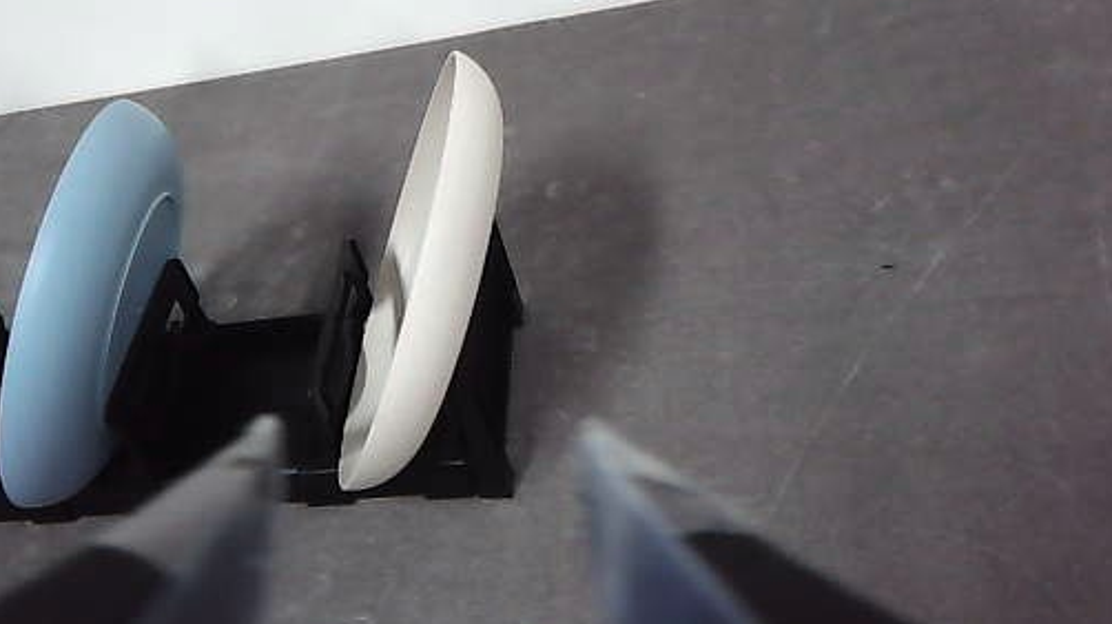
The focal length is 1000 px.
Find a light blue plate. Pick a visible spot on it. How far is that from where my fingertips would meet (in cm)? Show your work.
Where the fingertips would meet: pixel (430, 452), depth ≈ 13.4 cm
Light blue plate: pixel (107, 240), depth ≈ 41.7 cm
Ahead = object depth − fingertip depth = 41.7 − 13.4 = 28.3 cm
Right of the fingertips ≈ -13.5 cm
Down from the fingertips ≈ -3.4 cm
Distance = √(ahead² + right² + down²) = √(28.3² + (-13.5)² + (-3.4)²) = 31.5 cm
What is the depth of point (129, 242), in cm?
44.0
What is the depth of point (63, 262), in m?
0.395
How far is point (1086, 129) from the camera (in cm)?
52.5
